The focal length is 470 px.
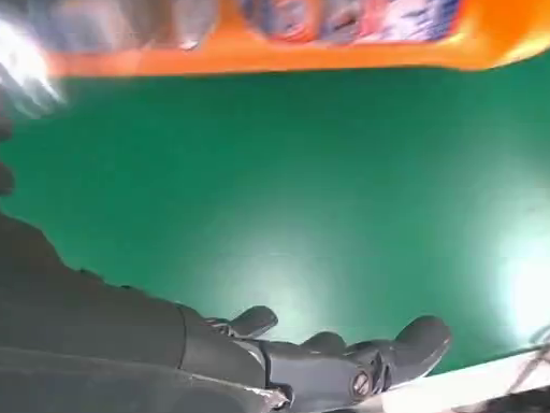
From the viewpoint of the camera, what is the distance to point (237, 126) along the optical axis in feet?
1.001

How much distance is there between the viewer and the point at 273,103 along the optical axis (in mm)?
294

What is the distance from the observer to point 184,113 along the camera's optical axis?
29.7cm

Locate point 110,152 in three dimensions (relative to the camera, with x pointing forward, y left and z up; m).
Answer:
(0.315, 0.105, 0.035)

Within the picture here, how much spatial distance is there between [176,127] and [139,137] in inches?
0.99

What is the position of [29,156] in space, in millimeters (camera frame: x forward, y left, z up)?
(315, 154, 31)

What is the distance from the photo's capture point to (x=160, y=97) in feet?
0.943

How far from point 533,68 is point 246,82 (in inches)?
7.12

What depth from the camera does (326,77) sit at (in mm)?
281

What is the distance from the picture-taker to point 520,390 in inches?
28.34

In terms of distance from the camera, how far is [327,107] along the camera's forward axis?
29.7cm

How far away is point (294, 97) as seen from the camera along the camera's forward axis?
0.291 meters
